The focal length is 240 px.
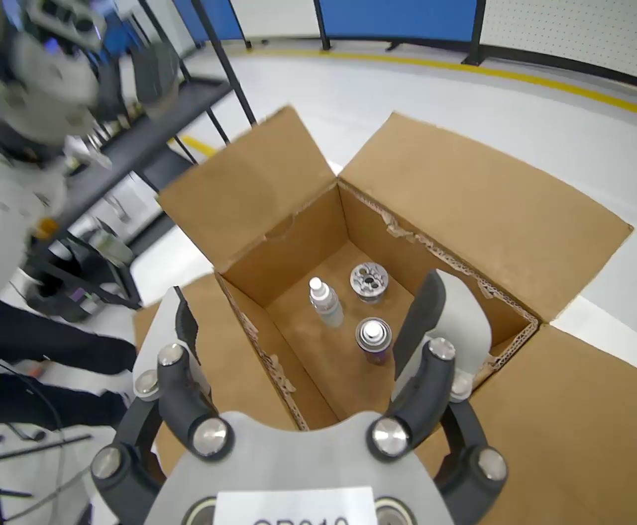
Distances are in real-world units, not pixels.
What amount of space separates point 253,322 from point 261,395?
11.2 centimetres

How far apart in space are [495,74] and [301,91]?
1.527 meters

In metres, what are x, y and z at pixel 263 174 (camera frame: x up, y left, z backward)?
(0.127, 0.072, -0.357)

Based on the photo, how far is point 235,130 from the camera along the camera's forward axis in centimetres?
200.7

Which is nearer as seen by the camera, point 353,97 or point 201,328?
point 201,328

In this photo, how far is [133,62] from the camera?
17.6cm

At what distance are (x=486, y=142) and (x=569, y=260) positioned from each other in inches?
58.04

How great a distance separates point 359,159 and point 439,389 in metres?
0.336

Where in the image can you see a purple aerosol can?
(372,340)

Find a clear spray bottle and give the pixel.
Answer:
(326, 304)

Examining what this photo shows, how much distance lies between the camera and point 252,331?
30.1 centimetres

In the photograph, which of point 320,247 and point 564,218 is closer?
point 564,218

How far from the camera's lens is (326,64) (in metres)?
2.276

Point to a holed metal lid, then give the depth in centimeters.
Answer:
(369, 281), 38.5 centimeters

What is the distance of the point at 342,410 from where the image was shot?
1.127ft

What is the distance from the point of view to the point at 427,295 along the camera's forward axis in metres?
0.094

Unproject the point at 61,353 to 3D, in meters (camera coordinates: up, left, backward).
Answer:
(-0.336, 0.906, -0.825)

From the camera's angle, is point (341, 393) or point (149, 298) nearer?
point (341, 393)

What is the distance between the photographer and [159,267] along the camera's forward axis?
1.959 feet

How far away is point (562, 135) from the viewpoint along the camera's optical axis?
117.0 cm
